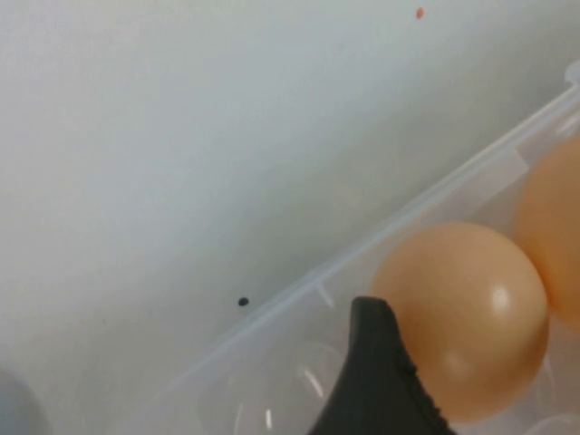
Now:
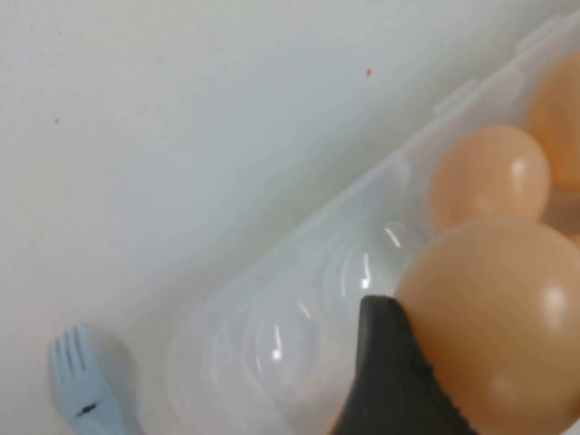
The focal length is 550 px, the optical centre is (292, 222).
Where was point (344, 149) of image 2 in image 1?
[372, 113]
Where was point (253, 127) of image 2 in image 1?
[239, 72]
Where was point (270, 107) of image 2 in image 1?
[266, 45]
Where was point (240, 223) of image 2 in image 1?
[211, 210]
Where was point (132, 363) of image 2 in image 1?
[37, 403]
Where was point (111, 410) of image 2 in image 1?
out of view
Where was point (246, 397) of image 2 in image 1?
out of view
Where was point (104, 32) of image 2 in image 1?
out of view
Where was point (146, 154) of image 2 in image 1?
[79, 99]
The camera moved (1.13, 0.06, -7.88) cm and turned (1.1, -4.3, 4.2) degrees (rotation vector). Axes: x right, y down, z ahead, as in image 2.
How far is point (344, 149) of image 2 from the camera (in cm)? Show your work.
Match in image 1: (372, 113)
Lens distortion: small
With the camera's turn undone = (372, 113) rotated by (-1.1, 4.3, -4.2) degrees = (406, 115)
Disparity in x = 406 − 344 = 62 px
Pixels from centre = 406 − 292 = 114 px
Depth = (focal length × move right − pixels from centre × move ahead) ÷ disparity = (550 × 1.13 − 114 × (-7.88)) ÷ 62 = (621.5 − (-898.32)) ÷ 62 = 1519.82 ÷ 62 = 24.5 cm
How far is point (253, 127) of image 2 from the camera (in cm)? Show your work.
Match in image 1: (239, 72)
Lens distortion: small
With the camera's turn undone = (239, 72) rotated by (-1.1, 4.3, -4.2) degrees = (270, 87)
Disparity in y = 87 − 127 = -40 px
Pixels from centre = 87 − 222 = -135 px
Depth = (focal length × move down − pixels from centre × move ahead) ÷ disparity = (550 × 0.06 − (-135) × (-7.88)) ÷ (-40) = (33 − 1063.8) ÷ (-40) = -1030.8 ÷ (-40) = 25.8 cm
